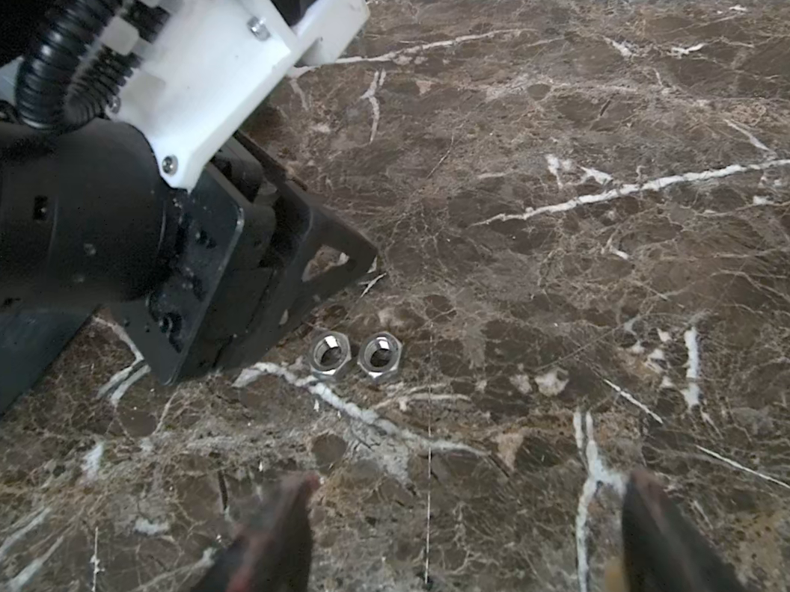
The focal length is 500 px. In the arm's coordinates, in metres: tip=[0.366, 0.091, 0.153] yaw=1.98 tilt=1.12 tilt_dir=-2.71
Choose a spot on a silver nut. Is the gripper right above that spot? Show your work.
Silver nut: pixel (328, 353)
Going straight down, the gripper lands at: (484, 579)
Error right in the image ≈ -0.080 m
Error up in the image ≈ 0.092 m
Image right, in the arm's axes = (cos(yaw), sin(yaw)) = (cos(1.98), sin(1.98)) = (-0.398, 0.917)
Image up, in the arm's axes = (-sin(yaw), cos(yaw)) = (-0.917, -0.398)
Move = error right * image right + error up * image up = -0.080 * (-0.398, 0.917) + 0.092 * (-0.917, -0.398) = (-0.053, -0.110) m
Target = tip + move = (0.366, 0.091) + (-0.053, -0.110) = (0.313, -0.019) m
Length of the move = sqrt((-0.053)^2 + (-0.110)^2) = 0.122 m
Lined up (within 0.02 m)? 0.122 >= 0.02, so no
